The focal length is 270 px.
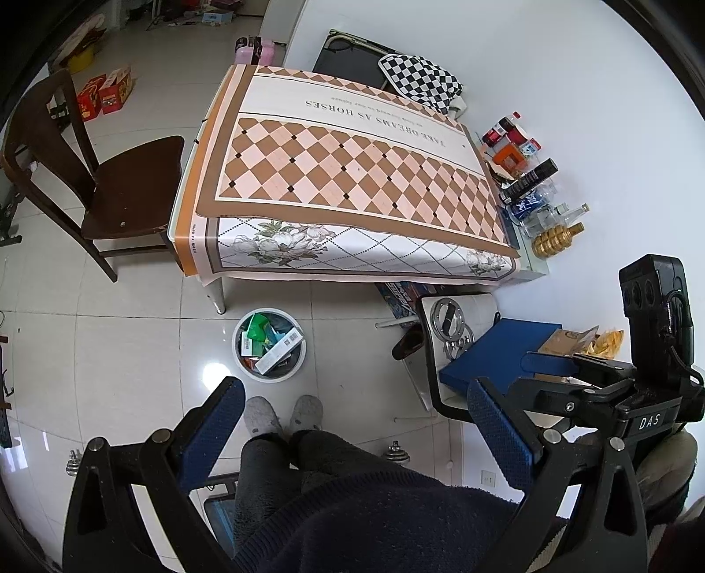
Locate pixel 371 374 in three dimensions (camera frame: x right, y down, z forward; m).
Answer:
(0.080, 0.356, 1.242)

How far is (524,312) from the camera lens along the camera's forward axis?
3.139ft

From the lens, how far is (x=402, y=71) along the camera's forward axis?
3.383 feet

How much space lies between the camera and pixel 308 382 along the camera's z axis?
3.673 feet

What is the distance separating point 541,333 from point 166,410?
147.4 cm

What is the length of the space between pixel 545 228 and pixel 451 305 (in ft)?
1.504

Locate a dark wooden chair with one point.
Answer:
(110, 185)

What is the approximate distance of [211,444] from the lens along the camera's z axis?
0.078 m

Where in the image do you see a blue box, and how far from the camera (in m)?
(494, 357), 0.793 m

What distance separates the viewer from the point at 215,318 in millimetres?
1035

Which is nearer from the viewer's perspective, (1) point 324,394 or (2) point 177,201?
(2) point 177,201

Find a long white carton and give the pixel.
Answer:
[280, 351]

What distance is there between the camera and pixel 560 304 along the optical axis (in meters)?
0.793

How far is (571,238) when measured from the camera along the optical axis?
0.687 meters

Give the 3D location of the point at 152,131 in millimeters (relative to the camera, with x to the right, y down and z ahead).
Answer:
(-1249, -1037, 1061)

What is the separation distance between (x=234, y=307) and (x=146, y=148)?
30.71 inches

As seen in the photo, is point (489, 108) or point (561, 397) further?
point (489, 108)

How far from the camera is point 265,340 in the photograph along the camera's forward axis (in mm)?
865

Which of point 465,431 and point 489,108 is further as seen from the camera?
point 465,431

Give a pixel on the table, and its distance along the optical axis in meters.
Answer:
[353, 168], 0.577 meters

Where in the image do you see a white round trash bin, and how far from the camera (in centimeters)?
(265,378), 83.1 centimeters

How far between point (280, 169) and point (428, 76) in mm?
1210
